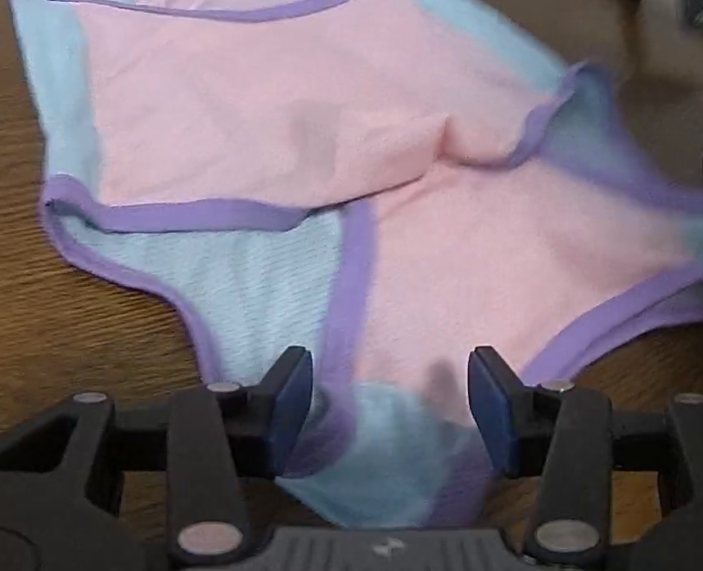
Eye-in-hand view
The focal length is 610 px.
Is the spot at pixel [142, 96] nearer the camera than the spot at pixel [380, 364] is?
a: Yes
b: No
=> b
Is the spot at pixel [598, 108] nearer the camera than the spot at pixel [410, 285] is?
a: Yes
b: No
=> b
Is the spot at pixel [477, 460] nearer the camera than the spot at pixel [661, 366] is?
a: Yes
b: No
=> a
